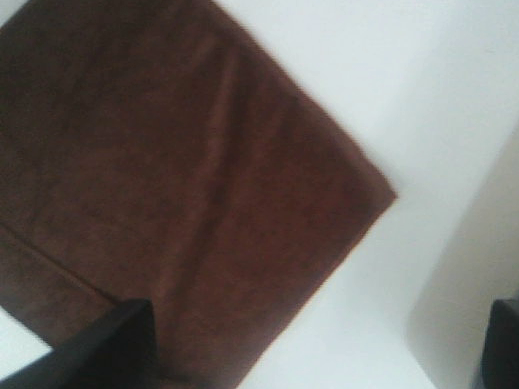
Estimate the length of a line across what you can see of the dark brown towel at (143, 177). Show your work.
Actual span ~ 26.6 cm
Endpoints: (23, 320), (255, 45)
Apparent span = sqrt((255 - 23)**2 + (320 - 45)**2) = 360 px
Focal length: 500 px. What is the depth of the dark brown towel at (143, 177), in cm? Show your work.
Depth = focal length * actual span / apparent span = 500 * 26.6 / 360 = 36.9 cm
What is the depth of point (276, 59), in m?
0.39
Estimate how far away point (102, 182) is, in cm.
37.0
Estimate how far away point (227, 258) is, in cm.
36.7
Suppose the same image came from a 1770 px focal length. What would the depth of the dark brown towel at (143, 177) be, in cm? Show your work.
Depth = focal length * actual span / apparent span = 1770 * 26.6 / 360 = 130.8 cm
